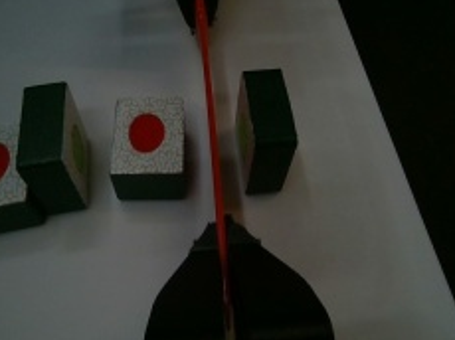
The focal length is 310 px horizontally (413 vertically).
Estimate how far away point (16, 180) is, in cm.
14.1
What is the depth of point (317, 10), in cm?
21.4
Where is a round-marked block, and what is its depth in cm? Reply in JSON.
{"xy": [147, 155], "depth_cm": 14.7}
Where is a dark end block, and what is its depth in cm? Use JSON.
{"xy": [266, 129], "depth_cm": 13.8}
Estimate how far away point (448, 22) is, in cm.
22.0
